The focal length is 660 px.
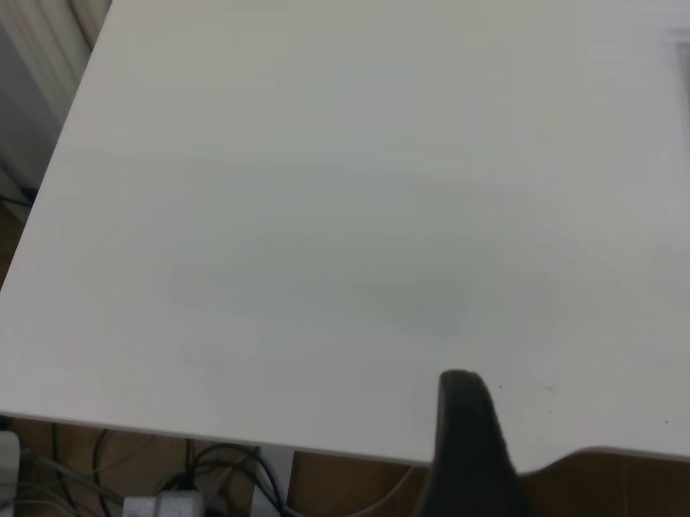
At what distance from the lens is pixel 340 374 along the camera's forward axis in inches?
17.63

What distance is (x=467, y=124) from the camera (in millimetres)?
539

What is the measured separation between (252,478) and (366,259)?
2.894 ft

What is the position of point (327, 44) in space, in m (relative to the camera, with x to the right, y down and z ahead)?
(-0.022, -0.193, 0.577)

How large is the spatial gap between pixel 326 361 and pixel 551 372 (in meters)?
0.153

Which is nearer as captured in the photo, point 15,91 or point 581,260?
point 581,260

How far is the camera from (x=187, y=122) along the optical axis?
0.539 metres

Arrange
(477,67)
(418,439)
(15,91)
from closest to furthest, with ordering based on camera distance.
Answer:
(418,439) → (477,67) → (15,91)

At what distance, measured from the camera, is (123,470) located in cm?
128.2

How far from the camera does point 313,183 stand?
514 mm

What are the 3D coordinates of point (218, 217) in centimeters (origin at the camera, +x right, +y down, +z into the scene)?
(-10.2, -3.8, 50.1)

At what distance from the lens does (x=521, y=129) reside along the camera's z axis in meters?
0.536

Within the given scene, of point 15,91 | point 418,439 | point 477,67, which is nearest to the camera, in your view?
point 418,439

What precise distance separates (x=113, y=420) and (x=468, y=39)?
42.1 centimetres

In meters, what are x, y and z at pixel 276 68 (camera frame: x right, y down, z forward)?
(-0.065, -0.169, 0.565)

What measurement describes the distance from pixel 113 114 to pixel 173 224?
11.9cm

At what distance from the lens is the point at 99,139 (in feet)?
1.746

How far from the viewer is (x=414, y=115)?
0.543 metres

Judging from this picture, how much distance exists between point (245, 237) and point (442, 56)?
23.7 centimetres

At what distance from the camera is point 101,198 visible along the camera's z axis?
508 mm

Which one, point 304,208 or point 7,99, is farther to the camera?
point 7,99

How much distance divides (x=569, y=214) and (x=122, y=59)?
1.285 feet
